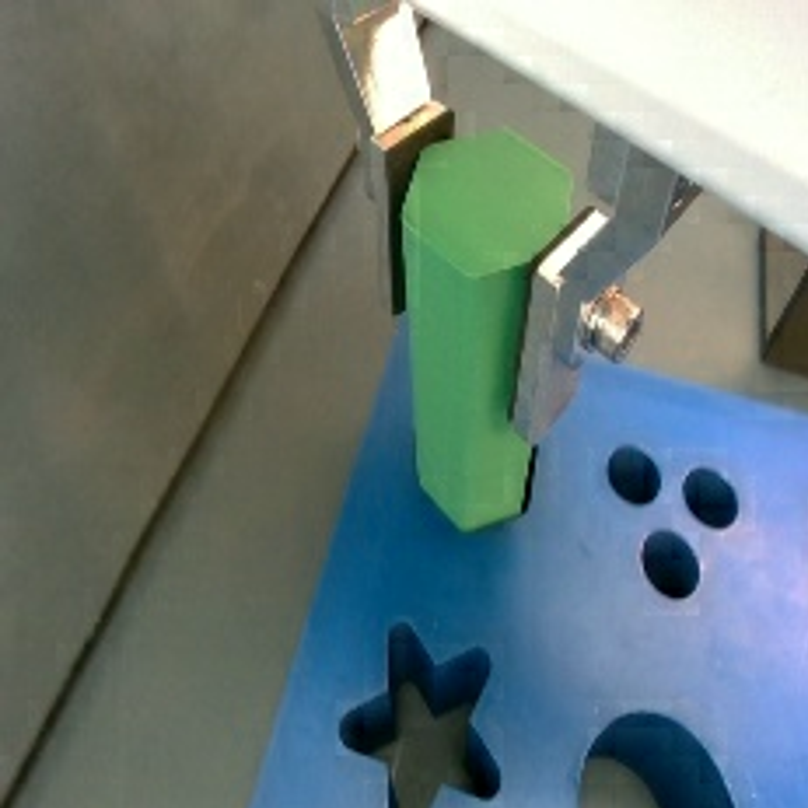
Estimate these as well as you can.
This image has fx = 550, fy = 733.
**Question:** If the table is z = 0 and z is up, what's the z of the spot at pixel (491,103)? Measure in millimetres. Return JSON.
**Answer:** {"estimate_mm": 0}

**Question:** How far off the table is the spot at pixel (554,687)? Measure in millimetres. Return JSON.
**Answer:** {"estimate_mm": 49}

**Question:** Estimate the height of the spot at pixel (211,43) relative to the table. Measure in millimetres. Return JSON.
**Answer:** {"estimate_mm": 73}

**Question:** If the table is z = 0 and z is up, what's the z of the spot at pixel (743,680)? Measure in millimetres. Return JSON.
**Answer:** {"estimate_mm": 49}

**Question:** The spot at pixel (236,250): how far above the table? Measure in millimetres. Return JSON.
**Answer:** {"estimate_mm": 24}

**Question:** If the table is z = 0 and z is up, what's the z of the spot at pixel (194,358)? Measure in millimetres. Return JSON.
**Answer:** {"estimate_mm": 17}

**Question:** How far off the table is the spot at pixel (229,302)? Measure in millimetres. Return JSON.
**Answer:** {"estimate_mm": 16}

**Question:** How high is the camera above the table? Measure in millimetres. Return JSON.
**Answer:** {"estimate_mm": 213}

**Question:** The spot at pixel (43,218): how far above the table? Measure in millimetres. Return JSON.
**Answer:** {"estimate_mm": 76}

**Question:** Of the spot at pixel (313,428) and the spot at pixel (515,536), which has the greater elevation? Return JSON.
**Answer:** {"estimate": "spot at pixel (515,536)"}

